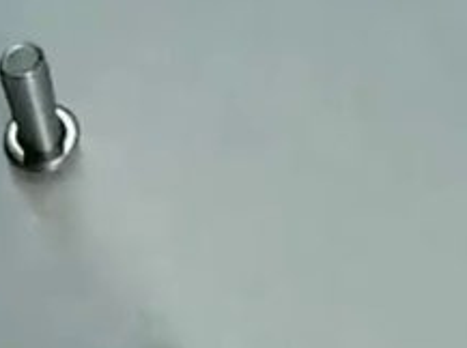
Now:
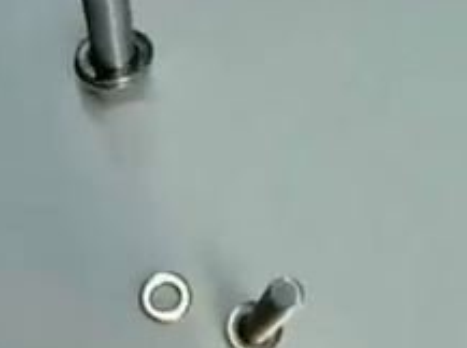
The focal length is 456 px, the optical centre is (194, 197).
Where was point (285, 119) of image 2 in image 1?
[213, 190]
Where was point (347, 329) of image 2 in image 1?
out of view
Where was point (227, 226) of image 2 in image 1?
[162, 305]
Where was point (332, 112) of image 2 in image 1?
[260, 179]
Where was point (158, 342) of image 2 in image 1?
out of view
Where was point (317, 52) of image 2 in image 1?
[245, 114]
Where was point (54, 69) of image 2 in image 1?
out of view
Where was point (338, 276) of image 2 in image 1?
[271, 344]
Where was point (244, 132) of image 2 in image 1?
[174, 207]
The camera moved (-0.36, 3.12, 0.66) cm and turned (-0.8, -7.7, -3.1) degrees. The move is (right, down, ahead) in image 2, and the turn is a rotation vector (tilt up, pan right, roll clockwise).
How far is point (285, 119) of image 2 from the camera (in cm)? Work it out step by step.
Match in image 1: (213, 190)
Lens distortion: small
Without the rotation = (213, 190) rotated by (0.8, 7.7, 3.1) degrees = (276, 186)
Shift in y = 186 − 119 = 67 px
Pixels from centre = 186 − 197 = -11 px
Depth = (focal length × move down − pixels from centre × move ahead) ÷ shift = (456 × 3.12 − (-11) × 0.66) ÷ 67 = (1422.72 − (-7.26)) ÷ 67 = 1429.98 ÷ 67 = 21.3 cm
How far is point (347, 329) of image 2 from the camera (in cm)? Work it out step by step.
Match in image 1: out of view, so can't triangulate
Depth ≈ 16.4 cm
